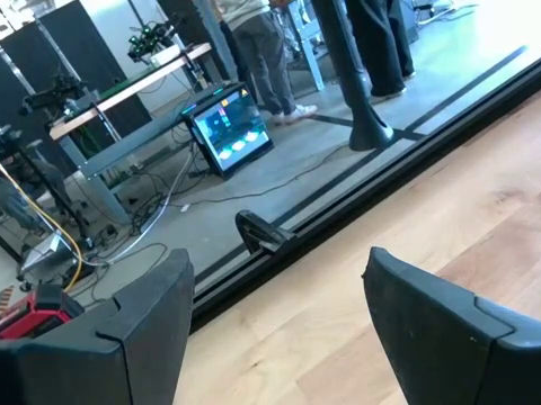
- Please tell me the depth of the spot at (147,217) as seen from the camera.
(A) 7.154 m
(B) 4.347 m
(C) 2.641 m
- C
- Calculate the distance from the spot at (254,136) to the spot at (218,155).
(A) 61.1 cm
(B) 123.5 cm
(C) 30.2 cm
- C
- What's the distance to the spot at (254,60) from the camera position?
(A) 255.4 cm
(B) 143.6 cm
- A
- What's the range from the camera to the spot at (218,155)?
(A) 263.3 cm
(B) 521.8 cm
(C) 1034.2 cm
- A
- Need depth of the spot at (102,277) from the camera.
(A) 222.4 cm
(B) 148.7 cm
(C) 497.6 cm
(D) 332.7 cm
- A
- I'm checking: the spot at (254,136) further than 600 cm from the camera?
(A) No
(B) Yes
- A
